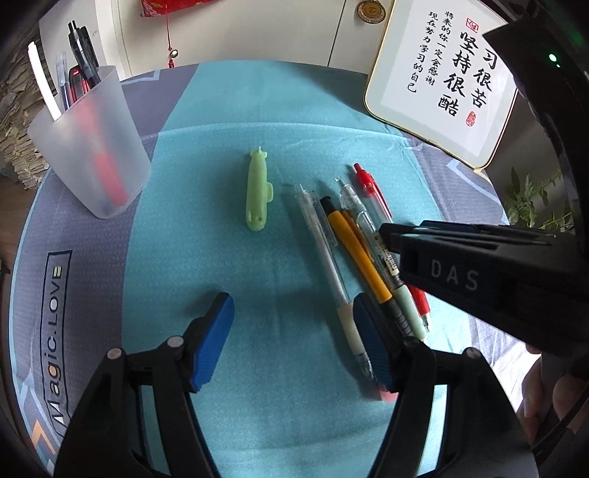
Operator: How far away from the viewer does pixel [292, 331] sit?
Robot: 12 centimetres
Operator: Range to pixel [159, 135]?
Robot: 17 centimetres
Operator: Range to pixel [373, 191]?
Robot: 16 centimetres
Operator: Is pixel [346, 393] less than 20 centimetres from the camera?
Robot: yes
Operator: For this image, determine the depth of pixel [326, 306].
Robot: 13 centimetres
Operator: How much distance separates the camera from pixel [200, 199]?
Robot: 15 centimetres
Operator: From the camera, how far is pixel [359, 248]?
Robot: 14 centimetres
